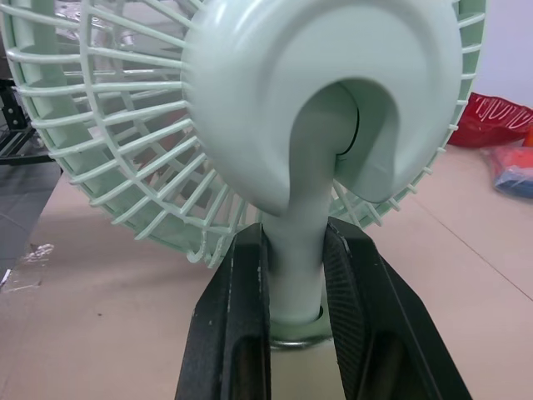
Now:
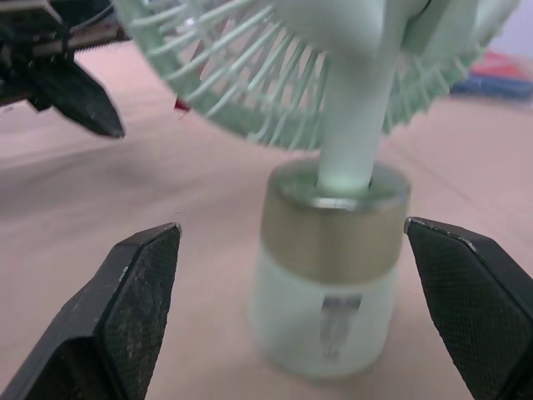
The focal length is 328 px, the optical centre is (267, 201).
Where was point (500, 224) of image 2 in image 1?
out of view
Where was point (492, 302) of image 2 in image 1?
on the gripper
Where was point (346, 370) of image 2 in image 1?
out of view
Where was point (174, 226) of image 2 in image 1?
on the gripper
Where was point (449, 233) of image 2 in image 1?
on the gripper
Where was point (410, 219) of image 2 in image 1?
on the gripper
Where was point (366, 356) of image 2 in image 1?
out of view
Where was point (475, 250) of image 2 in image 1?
on the gripper
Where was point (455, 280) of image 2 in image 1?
on the gripper
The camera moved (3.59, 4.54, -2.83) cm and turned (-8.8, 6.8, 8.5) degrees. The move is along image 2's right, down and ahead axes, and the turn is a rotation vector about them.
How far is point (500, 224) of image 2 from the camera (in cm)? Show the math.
Same point in image 1: out of view, so can't triangulate
Depth by eye ~ 22.5 cm
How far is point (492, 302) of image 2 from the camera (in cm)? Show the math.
Same point in image 1: it moves with the camera, so can't triangulate
Depth by eye ~ 6.4 cm
